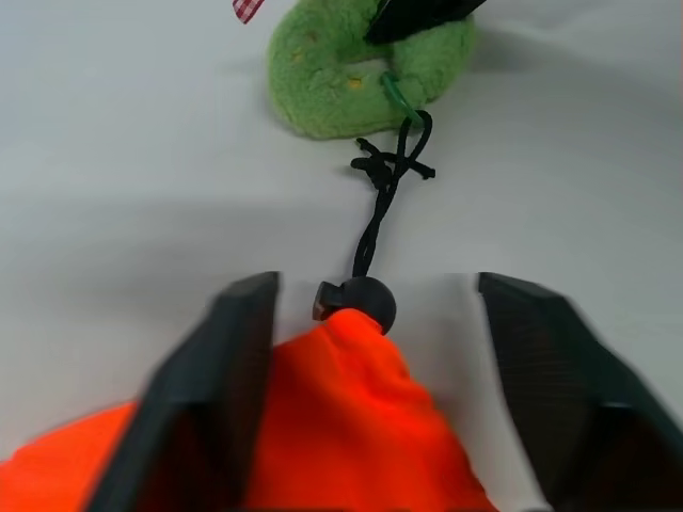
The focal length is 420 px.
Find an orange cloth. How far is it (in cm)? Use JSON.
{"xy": [354, 437], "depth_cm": 8.6}
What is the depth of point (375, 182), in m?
0.134
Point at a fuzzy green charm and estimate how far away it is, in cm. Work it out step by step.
Position in the image: (331, 98)
Edge pixels: (269, 69), (461, 69)
Size in the image = 461 - 269 = 192 px
Real size ≈ 6.6 cm
Distance = focal length * real size / size in the image = 420 * 6.6 / 192 = 14.4 cm
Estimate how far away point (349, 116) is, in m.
0.141
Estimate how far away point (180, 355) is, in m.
0.069
